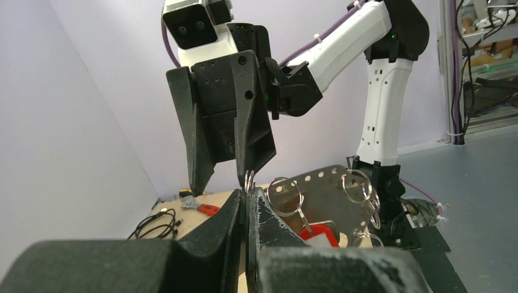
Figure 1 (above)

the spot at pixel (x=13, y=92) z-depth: 629 mm
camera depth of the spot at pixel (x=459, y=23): 637 mm
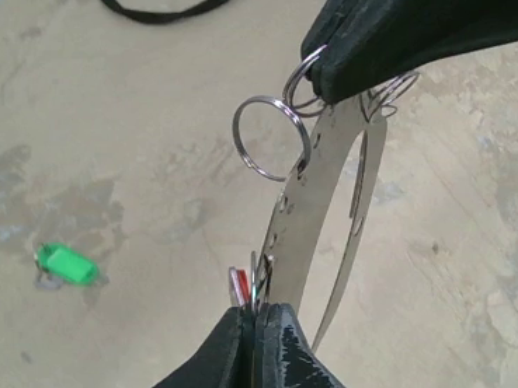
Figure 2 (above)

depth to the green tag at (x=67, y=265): 454 mm
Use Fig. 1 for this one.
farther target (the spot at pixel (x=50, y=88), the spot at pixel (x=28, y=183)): the spot at pixel (x=50, y=88)
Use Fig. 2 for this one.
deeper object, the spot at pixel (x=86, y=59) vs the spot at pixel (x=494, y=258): the spot at pixel (x=86, y=59)
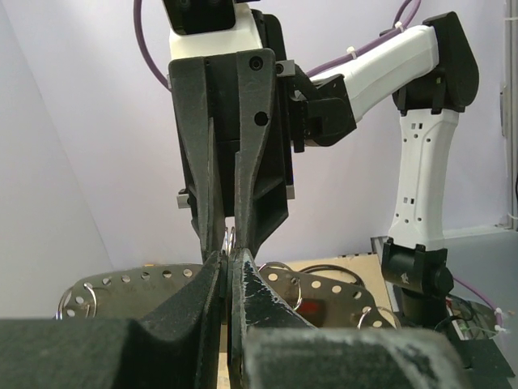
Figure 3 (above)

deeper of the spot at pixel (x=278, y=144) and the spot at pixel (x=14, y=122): the spot at pixel (x=14, y=122)
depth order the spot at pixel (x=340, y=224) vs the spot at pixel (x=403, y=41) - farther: the spot at pixel (x=340, y=224)
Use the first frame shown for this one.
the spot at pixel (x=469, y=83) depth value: 694 mm
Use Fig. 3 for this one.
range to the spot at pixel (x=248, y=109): 190 mm
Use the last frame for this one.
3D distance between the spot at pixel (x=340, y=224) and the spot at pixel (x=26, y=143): 766 mm
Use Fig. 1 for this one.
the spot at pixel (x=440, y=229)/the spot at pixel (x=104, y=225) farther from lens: the spot at pixel (x=104, y=225)
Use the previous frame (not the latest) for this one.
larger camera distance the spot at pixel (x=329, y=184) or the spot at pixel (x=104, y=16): the spot at pixel (x=104, y=16)
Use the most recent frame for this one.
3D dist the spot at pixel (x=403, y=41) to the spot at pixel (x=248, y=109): 303 mm
